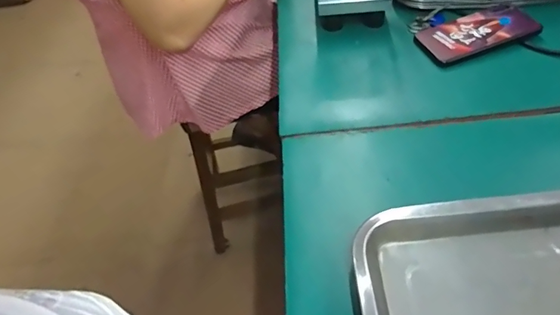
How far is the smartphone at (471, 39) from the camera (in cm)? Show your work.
Edges: (426, 51), (530, 15)
True size parallel to the image plane: about 14.5 cm
Size in the image = sqrt((530 - 426)^2 + (51 - 15)^2) = 110 px
Focal length: about 430 px
Distance from the camera = focal length * true size / size in the image = 430 * 14.5 / 110 = 56.7 cm
